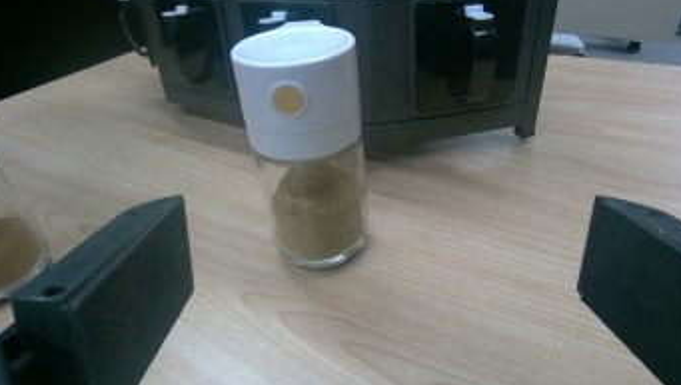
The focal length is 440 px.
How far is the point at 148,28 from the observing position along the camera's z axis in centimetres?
44.5

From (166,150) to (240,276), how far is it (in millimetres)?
216

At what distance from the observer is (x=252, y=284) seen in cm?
27.3

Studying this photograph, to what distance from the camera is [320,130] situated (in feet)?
0.705

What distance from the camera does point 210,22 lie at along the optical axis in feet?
1.250

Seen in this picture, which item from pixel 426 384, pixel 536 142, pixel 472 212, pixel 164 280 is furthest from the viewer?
pixel 536 142

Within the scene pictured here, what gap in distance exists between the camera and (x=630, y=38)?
1407 millimetres

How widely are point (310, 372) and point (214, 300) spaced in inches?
3.19

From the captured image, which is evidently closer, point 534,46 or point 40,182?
point 534,46

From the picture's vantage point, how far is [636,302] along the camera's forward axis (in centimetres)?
8.3

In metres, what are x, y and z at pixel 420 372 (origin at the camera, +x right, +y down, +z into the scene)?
(0.039, 0.088, 0.213)

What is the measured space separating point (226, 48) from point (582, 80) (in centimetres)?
38.5

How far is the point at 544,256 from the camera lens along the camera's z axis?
0.879ft

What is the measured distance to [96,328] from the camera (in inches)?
2.46

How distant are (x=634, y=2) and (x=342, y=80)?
1569 mm

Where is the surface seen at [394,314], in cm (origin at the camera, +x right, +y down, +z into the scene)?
(3.0, 6.8, 24.4)

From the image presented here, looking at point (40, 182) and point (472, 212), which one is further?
point (40, 182)

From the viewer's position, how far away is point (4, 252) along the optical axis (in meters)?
0.267

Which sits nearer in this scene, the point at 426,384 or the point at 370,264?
the point at 426,384

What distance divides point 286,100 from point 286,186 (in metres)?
0.052

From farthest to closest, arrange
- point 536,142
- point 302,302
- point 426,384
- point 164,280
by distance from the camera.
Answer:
point 536,142, point 302,302, point 426,384, point 164,280

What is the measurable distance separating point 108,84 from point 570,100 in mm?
621

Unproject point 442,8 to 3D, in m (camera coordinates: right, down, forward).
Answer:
(0.071, -0.127, 0.297)
